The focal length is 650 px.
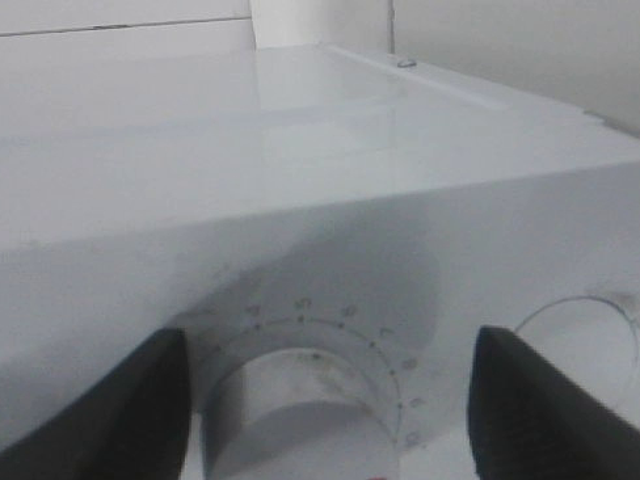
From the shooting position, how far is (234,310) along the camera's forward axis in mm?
125

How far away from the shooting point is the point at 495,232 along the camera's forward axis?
0.430 feet

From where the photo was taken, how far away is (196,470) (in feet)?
0.440

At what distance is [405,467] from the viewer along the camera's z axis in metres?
0.145

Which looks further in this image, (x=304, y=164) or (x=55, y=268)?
(x=304, y=164)

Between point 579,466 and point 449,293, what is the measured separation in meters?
0.057

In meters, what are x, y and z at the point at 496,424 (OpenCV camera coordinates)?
(0.028, 0.029, 0.105)

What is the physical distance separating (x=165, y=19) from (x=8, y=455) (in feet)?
2.627

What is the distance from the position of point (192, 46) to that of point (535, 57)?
67.0cm

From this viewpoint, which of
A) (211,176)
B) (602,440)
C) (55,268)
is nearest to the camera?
(602,440)

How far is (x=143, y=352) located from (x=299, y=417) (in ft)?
0.102

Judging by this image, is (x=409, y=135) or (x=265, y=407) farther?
(x=409, y=135)

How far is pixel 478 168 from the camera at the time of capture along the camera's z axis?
0.445 feet

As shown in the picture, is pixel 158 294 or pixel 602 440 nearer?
pixel 602 440

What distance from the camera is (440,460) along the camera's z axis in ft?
0.479

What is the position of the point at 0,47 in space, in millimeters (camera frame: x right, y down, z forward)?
(-383, -231, 783)

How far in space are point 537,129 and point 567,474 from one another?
10.2 cm

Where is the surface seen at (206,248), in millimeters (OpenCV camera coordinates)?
(-21, 2, 121)

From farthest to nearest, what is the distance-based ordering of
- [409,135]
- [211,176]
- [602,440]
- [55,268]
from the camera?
1. [409,135]
2. [211,176]
3. [55,268]
4. [602,440]

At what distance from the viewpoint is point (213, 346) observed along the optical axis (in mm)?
127

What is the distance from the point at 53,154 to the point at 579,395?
0.136 metres

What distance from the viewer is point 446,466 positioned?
0.147m

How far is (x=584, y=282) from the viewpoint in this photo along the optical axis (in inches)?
5.47
